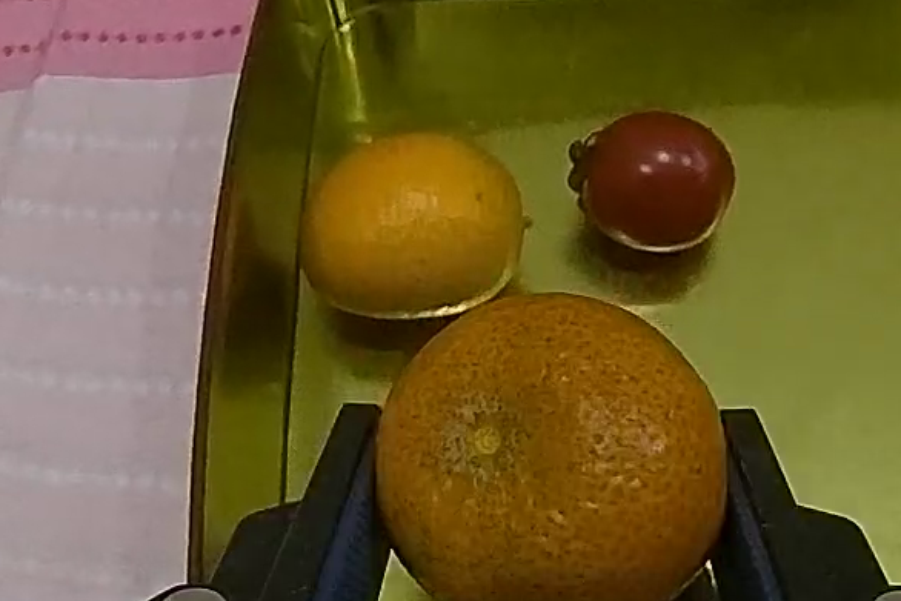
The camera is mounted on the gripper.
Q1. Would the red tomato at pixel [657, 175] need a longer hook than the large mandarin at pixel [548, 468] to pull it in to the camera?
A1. yes

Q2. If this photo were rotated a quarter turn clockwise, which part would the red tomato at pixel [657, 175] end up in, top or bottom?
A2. bottom

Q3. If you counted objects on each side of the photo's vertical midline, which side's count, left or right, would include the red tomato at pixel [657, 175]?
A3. right

